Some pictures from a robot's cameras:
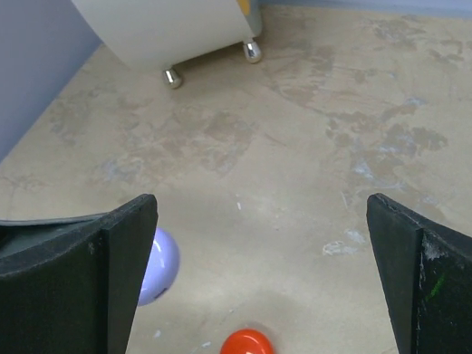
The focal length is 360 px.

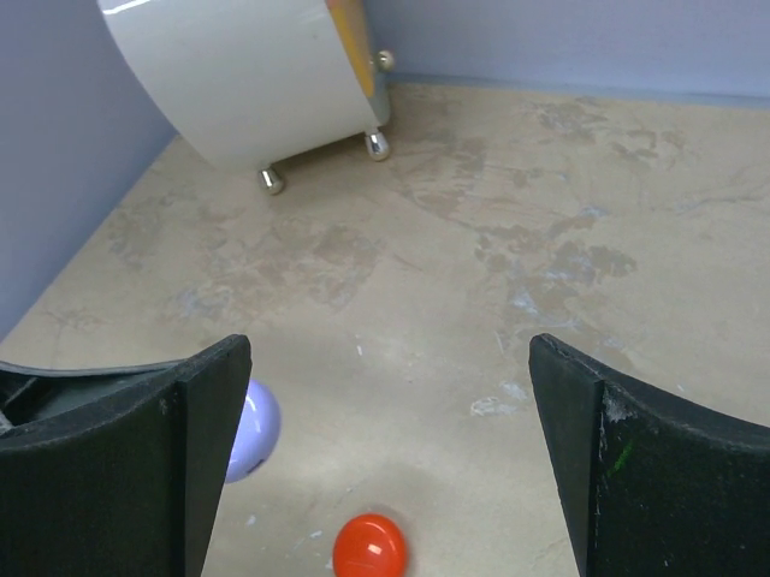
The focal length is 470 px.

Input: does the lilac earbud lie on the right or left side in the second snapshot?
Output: Left
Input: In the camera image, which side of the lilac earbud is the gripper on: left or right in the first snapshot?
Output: Right
